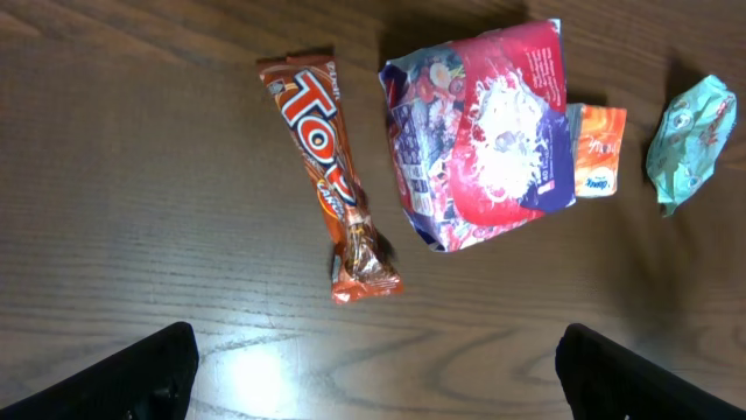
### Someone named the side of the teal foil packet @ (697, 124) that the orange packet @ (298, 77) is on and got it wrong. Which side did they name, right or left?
Right

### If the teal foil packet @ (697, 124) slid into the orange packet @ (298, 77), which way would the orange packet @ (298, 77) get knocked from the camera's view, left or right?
Left

